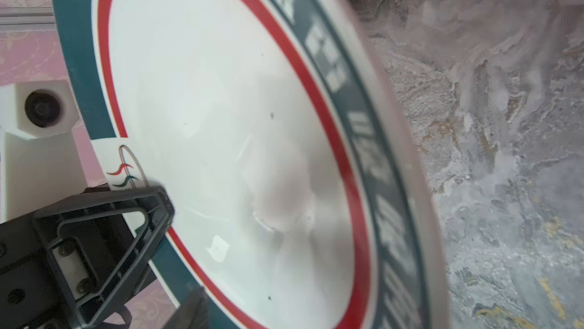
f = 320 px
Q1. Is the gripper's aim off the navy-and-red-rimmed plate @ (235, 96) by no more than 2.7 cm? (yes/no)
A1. No.

